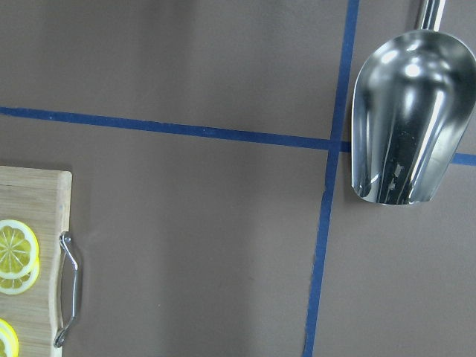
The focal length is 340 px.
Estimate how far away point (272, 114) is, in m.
0.333
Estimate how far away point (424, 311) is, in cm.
32.3
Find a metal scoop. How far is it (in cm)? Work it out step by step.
Pixel: (405, 126)
Edge pixels: (413, 30), (413, 203)
Size in pixels = 203 - 30 = 173 px
True size ≈ 14.4 cm
Depth = focal length · true size / size in pixels = 340 · 14.4 / 173 = 28.3 cm
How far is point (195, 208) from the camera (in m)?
0.344
